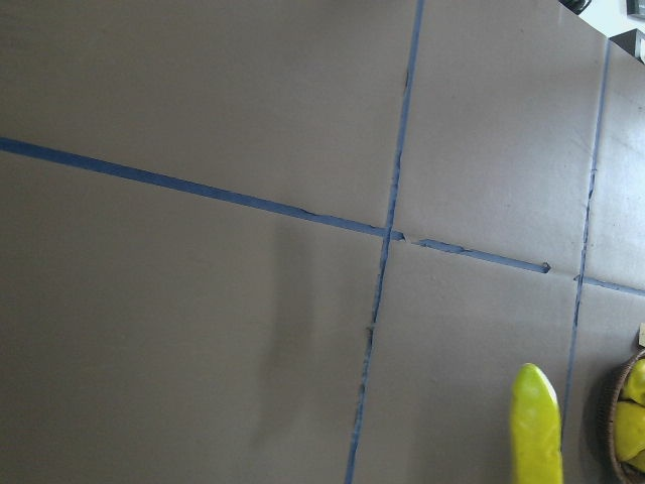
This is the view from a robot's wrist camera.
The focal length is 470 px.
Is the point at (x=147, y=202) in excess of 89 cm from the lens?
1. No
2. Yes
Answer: 1
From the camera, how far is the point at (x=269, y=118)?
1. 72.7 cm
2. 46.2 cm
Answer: 2
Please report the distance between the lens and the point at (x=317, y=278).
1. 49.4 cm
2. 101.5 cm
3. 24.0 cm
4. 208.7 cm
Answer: 1
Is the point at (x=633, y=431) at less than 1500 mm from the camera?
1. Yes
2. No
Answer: 1
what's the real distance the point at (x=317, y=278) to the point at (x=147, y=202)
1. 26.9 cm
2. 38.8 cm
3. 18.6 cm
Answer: 3
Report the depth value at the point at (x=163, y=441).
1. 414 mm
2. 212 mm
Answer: 1
